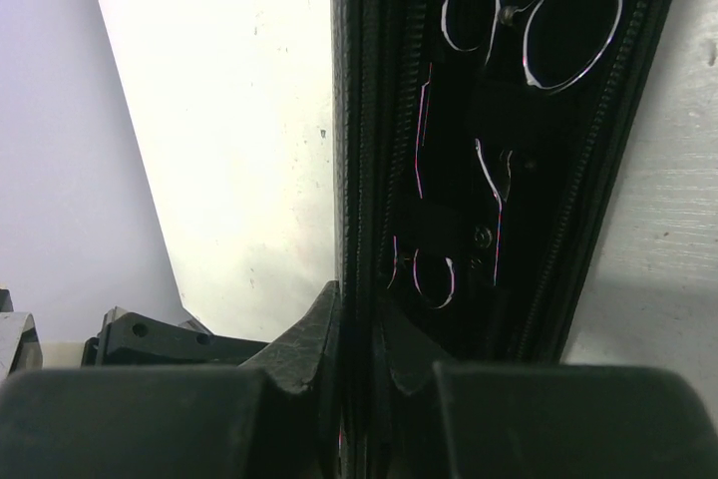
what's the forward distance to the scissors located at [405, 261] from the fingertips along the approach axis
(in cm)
1.6cm
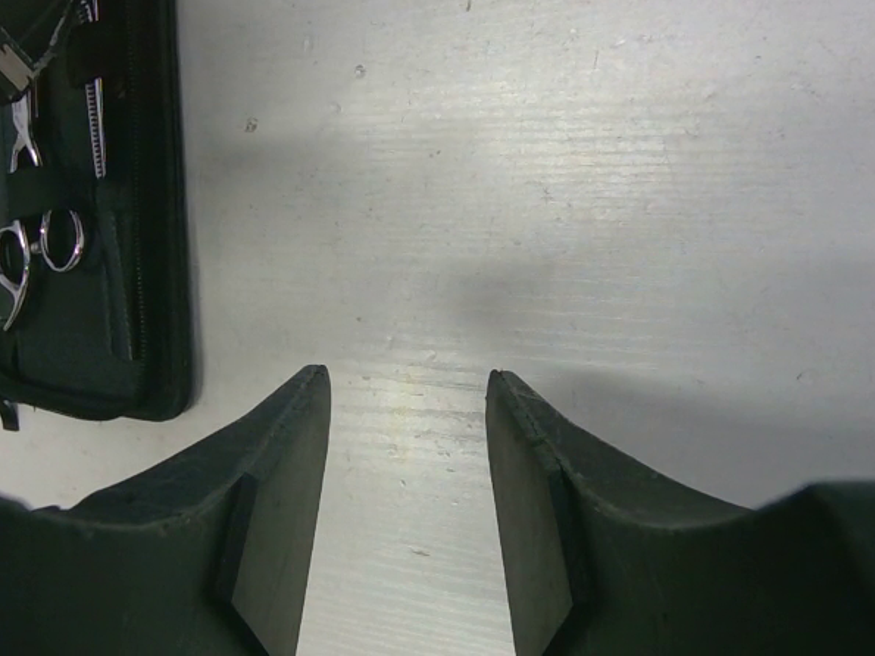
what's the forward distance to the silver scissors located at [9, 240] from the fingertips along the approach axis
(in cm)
9.9cm
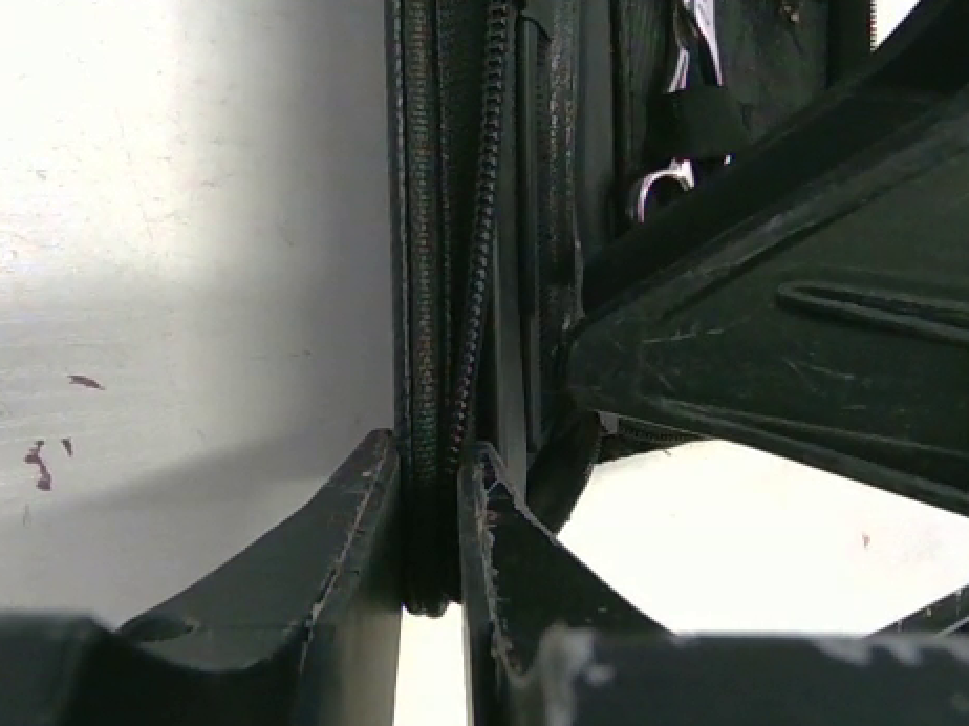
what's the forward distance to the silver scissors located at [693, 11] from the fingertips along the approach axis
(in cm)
12.6cm
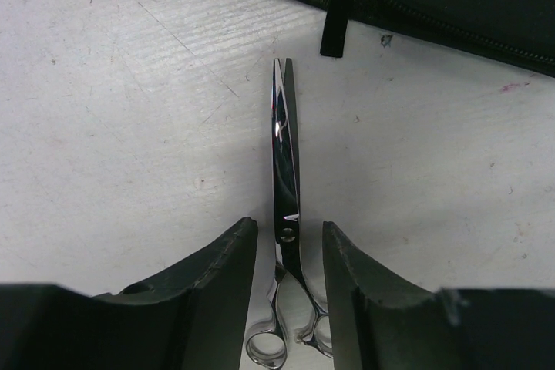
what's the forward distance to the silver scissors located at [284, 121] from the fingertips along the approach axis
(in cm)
2.3cm
